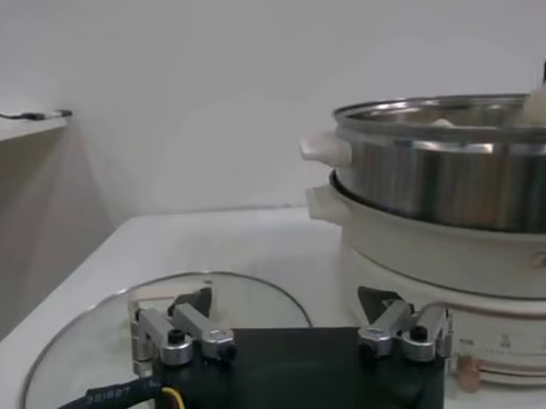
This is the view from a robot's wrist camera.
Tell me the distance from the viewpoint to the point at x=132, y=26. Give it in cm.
64.0
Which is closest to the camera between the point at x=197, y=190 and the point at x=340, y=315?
point at x=340, y=315
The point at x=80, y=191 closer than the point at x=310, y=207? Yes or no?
No.
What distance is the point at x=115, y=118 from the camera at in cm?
69.2
